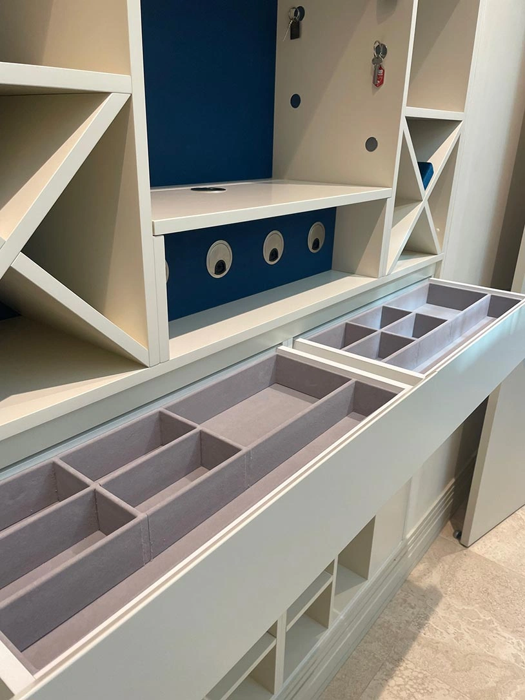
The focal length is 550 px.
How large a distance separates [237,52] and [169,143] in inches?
12.2

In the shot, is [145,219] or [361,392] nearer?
[145,219]

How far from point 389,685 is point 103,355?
1661 millimetres

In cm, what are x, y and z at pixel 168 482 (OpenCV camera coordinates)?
(-16, 23, 94)

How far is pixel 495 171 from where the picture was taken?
2.09m

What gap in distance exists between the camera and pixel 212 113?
4.16 ft

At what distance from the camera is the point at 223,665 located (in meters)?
0.72

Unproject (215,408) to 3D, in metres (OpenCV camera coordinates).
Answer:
(-0.10, 0.12, 1.11)

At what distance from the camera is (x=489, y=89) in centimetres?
181

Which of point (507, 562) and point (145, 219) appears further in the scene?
point (507, 562)

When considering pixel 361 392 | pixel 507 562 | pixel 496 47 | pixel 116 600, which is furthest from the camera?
pixel 507 562

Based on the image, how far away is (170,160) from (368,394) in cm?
67

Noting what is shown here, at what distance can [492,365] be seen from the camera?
1.43 metres

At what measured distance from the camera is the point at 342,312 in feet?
4.77

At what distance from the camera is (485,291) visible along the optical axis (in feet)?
5.41

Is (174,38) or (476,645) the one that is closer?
(174,38)

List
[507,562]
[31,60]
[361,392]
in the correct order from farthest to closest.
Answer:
[507,562]
[361,392]
[31,60]

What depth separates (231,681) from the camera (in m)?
1.47

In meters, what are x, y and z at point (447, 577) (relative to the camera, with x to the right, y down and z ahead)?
(0.80, 0.98, 2.37)

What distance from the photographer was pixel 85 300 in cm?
94

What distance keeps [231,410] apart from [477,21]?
132 cm

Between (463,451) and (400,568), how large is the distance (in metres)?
0.74

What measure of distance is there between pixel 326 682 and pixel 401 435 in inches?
51.6
